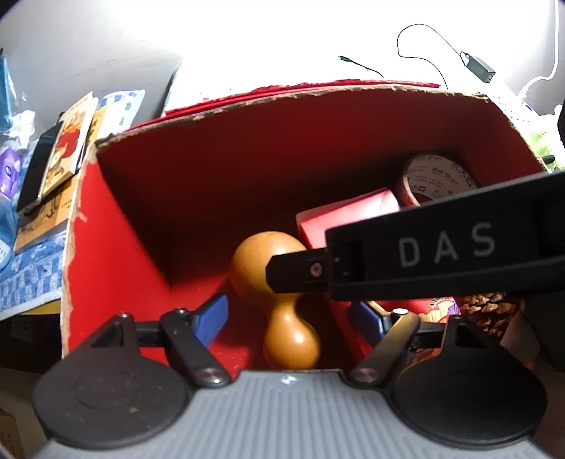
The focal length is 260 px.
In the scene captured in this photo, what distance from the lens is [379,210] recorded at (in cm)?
19.3

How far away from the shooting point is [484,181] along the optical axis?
18.4cm

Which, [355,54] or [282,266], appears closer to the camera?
[282,266]

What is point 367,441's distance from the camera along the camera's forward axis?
0.038 m

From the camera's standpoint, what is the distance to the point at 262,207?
218mm

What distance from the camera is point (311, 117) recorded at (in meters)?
0.150

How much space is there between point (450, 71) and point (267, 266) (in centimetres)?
58.9

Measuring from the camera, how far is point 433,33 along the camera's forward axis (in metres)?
0.427

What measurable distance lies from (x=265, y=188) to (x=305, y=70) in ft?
0.979

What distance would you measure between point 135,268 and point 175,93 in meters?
0.328

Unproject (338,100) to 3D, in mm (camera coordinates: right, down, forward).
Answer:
(28, -81, 142)

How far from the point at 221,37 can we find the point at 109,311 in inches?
20.89

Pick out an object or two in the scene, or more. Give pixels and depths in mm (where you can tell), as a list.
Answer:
- blue patterned cloth [25, 279]
- open red cardboard box [117, 254]: 134 mm
- orange wooden gourd [250, 269]: 163 mm
- small red gift box [348, 217]
- pine cone [489, 311]: 158 mm
- tape roll [436, 177]: 226 mm

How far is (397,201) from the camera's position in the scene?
200 mm

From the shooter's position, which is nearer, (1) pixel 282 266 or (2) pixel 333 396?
(2) pixel 333 396

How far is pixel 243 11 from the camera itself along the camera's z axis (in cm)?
36.3

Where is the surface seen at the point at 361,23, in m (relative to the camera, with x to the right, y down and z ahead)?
(0.149, -0.454, 0.414)

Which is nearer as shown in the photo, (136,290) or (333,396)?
(333,396)
